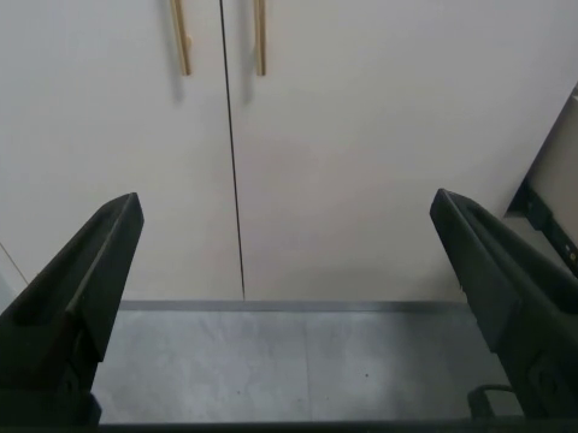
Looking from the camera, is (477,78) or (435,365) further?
(435,365)

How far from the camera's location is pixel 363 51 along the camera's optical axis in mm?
410

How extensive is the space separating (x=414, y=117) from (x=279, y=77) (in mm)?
166

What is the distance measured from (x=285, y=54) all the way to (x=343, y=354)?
0.588 meters

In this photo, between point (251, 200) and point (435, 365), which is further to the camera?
point (435, 365)

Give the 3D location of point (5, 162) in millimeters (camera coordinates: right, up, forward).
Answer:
(-369, 70, 479)

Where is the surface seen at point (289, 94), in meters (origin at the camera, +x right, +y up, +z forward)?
(-0.001, 0.137, 0.439)

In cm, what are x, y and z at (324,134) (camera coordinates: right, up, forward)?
(4.1, 10.0, 47.9)

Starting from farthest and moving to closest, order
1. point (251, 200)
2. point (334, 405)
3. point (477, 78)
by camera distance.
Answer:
1. point (334, 405)
2. point (251, 200)
3. point (477, 78)

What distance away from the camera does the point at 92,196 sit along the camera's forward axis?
1.727ft

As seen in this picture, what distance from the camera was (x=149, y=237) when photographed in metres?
0.593

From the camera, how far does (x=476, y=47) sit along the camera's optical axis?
41.6 centimetres

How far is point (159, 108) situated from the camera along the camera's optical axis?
441 mm

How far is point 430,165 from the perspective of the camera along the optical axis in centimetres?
52.2

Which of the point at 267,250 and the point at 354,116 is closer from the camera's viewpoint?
the point at 354,116

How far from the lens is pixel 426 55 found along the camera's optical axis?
16.51 inches

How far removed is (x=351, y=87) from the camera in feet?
1.438

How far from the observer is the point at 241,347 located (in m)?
0.788

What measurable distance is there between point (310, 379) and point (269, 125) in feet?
1.652

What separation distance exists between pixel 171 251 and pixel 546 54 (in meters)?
0.545

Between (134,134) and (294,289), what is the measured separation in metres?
0.391

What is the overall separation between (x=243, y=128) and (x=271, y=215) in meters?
0.152

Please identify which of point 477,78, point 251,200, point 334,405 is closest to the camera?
point 477,78
